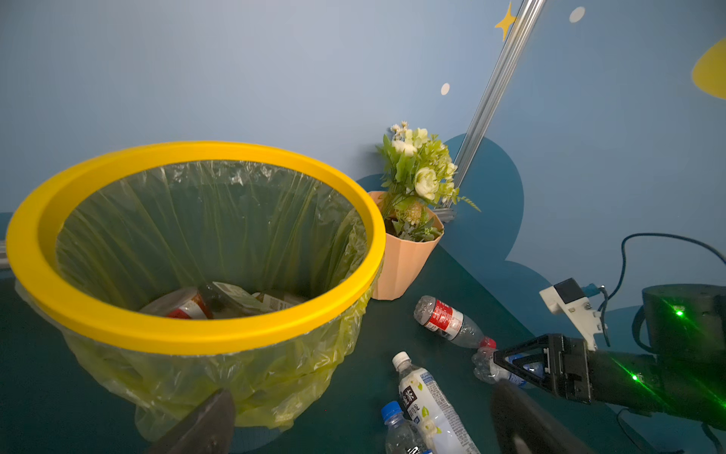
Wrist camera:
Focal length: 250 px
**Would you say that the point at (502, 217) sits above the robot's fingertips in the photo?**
yes

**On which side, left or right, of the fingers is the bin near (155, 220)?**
left

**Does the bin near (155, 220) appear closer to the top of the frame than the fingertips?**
yes

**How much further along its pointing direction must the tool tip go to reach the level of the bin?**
19.7 centimeters

